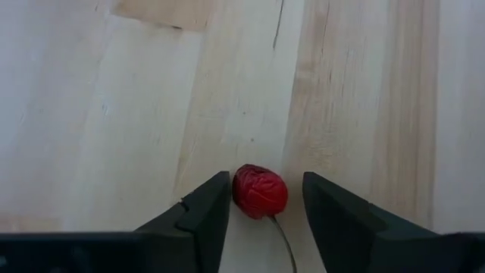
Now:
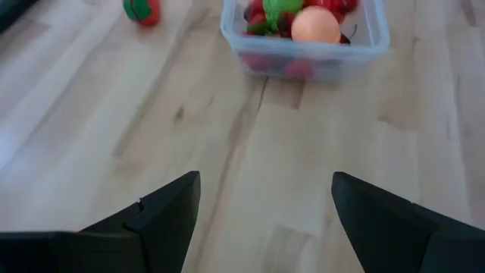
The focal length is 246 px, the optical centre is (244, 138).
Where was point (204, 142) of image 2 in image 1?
out of view
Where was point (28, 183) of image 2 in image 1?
out of view
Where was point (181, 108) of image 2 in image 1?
out of view
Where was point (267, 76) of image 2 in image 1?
out of view
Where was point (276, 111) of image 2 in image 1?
out of view
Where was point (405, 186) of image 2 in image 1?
[139, 181]
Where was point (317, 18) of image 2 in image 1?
out of view
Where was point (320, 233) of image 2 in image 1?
out of view
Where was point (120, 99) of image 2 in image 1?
out of view
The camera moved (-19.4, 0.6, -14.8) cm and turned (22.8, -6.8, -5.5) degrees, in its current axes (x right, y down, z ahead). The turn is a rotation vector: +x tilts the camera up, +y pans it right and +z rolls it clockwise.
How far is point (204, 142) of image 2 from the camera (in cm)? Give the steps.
Same point in image 1: out of view, so can't triangulate
Estimated depth ~ 25.9 cm
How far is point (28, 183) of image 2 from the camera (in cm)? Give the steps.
Same point in image 1: out of view, so can't triangulate
Estimated depth ~ 23.6 cm
